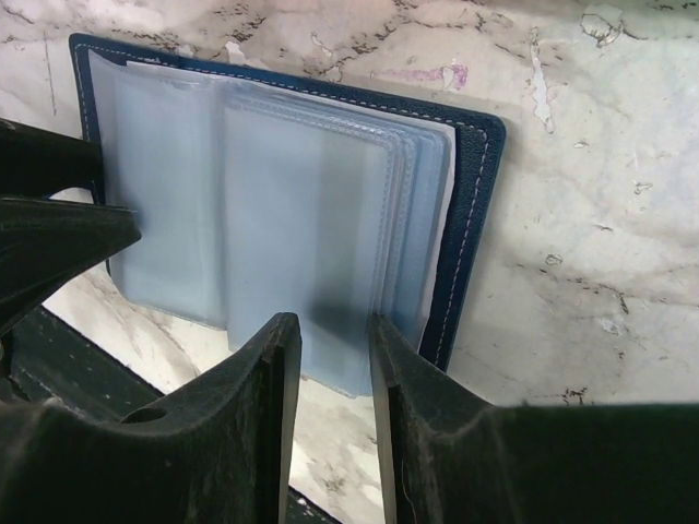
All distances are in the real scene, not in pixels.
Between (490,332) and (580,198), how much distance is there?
47mm

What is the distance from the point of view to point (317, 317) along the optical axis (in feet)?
0.53

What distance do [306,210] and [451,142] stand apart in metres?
0.05

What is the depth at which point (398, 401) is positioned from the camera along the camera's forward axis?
0.08 meters

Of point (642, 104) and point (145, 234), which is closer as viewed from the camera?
point (642, 104)

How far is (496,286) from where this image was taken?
0.14 m

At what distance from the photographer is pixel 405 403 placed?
79 millimetres

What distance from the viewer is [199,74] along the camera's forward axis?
0.15 meters

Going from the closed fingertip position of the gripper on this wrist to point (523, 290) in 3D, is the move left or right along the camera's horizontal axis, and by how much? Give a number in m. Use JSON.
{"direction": "right", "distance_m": 0.054}

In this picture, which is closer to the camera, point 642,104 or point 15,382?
point 642,104

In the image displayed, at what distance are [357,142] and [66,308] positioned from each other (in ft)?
0.69

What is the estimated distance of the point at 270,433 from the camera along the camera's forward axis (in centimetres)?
9.7

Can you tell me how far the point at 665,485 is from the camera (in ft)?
0.10

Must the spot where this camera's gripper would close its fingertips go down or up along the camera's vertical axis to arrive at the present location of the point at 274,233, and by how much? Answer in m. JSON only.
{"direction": "up", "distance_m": 0.029}

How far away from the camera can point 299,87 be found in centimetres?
13.9

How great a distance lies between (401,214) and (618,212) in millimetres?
54

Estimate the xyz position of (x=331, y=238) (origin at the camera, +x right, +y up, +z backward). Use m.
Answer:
(-0.006, 0.007, -0.146)

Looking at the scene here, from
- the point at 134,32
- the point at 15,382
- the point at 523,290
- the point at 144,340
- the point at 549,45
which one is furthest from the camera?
the point at 15,382

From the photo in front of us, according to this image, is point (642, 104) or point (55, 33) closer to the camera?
point (642, 104)

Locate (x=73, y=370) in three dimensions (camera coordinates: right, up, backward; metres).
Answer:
(-0.166, -0.066, -0.283)

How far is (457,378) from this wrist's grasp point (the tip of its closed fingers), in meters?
0.04

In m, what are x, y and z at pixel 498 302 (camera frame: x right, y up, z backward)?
(0.043, -0.012, -0.137)

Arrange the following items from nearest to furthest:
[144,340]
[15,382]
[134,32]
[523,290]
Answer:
[523,290], [134,32], [144,340], [15,382]

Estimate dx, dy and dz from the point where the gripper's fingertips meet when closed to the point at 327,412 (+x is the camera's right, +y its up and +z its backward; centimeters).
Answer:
(-0.4, -4.1, -4.2)

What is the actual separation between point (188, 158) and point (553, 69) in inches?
4.43

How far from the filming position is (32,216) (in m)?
0.14

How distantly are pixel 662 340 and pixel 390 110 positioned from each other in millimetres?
93
